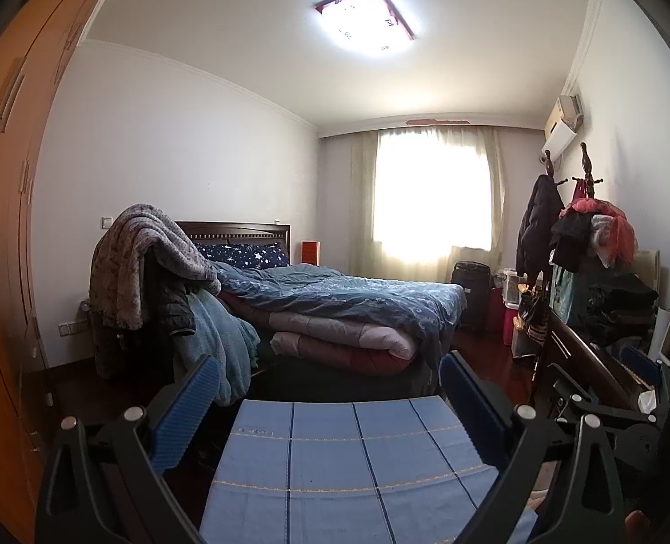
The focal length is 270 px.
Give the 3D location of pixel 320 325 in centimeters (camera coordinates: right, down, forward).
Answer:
(-5.4, 19.6, 98.2)

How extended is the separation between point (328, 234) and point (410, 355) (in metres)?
3.295

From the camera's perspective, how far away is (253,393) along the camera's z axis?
99.1cm

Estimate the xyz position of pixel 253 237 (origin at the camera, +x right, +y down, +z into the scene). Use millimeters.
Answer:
(-904, -385, 2908)

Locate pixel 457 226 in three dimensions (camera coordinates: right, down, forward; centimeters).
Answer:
(151.9, -56.6, 311.8)

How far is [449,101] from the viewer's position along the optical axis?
253.9 centimetres

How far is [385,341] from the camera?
84.3 centimetres

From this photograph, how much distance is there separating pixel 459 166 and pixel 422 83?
1195mm

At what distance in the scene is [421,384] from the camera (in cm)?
84.9

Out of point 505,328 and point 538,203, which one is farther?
point 505,328

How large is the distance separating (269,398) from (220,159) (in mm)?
2345

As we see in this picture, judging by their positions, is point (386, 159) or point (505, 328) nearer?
point (505, 328)

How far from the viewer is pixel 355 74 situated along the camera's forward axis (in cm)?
222.9

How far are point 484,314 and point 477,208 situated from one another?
127.4cm

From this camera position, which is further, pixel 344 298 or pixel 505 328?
pixel 505 328

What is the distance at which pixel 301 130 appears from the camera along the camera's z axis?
11.498ft

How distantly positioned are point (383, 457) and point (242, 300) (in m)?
0.955

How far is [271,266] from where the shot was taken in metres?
2.607

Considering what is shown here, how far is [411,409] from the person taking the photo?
2.227 ft

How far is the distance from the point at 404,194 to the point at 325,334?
2896mm

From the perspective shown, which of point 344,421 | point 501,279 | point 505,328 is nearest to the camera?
point 344,421

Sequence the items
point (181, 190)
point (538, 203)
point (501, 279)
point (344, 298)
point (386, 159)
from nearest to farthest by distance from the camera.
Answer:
point (344, 298), point (538, 203), point (181, 190), point (501, 279), point (386, 159)

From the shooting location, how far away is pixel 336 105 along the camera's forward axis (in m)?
3.037
